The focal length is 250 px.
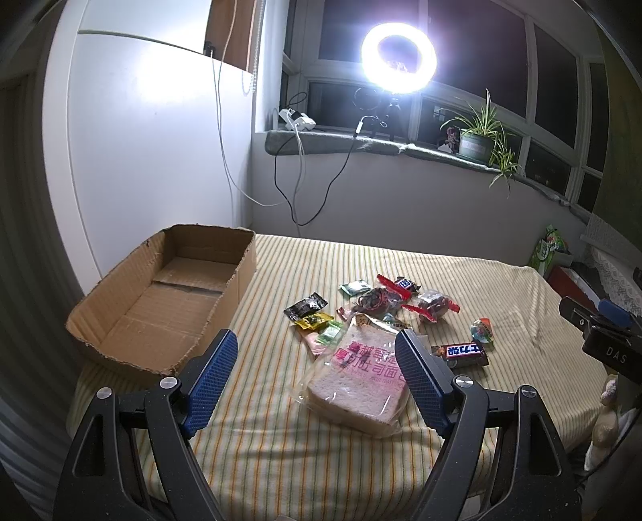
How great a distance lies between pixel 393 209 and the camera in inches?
30.20

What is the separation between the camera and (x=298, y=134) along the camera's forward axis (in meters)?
0.674

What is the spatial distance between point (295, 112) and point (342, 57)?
2.597 ft

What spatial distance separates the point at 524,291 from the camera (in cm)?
37.9

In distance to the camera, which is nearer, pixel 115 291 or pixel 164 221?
pixel 115 291

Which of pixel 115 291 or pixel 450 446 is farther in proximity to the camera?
pixel 115 291

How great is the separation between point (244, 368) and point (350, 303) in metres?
0.166

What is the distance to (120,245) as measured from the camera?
10.52 inches

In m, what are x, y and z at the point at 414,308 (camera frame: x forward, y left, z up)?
(0.303, -0.129, -0.056)

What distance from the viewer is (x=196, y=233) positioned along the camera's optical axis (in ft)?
1.215

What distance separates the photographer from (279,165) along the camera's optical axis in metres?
0.727

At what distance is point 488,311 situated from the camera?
1.072 feet

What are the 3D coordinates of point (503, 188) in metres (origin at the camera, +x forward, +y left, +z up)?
(0.666, -0.674, 0.282)

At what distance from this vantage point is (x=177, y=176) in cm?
38.2

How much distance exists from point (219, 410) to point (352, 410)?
0.120m

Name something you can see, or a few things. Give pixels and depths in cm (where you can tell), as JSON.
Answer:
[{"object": "white cabinet", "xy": [152, 160], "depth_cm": 30.0}, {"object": "empty cardboard box", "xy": [160, 297], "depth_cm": 30.0}, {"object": "round red-and-clear candy", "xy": [481, 330]}]

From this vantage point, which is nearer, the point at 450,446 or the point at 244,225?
the point at 450,446

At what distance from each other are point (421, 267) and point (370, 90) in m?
1.322
